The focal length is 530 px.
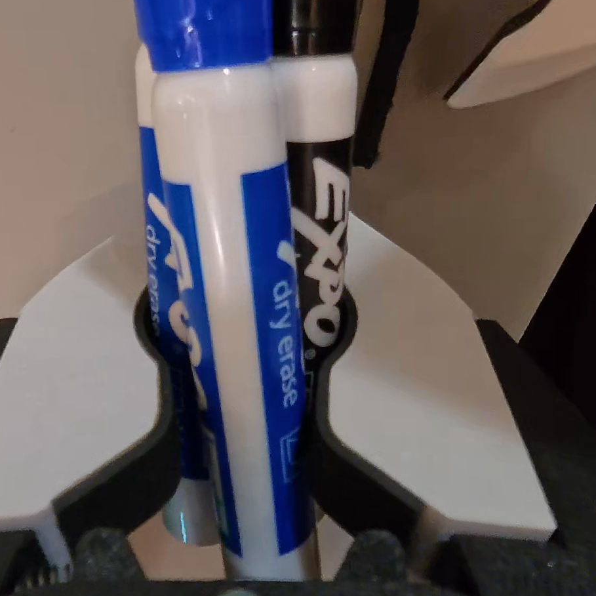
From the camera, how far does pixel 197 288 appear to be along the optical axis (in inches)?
2.77

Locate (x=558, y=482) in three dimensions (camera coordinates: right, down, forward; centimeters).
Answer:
(3.2, 2.3, 7.3)

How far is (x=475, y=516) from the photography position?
6.8 cm

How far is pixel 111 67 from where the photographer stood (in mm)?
146

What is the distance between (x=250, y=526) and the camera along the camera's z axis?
0.087 m

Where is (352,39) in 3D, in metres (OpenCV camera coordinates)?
(0.007, -0.037, 0.074)

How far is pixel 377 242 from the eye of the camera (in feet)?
0.388

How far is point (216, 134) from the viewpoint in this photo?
0.061 m

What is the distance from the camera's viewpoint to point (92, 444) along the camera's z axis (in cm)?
7.0

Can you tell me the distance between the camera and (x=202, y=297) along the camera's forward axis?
0.071 metres

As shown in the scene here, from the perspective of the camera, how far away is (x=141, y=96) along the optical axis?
7.9 cm
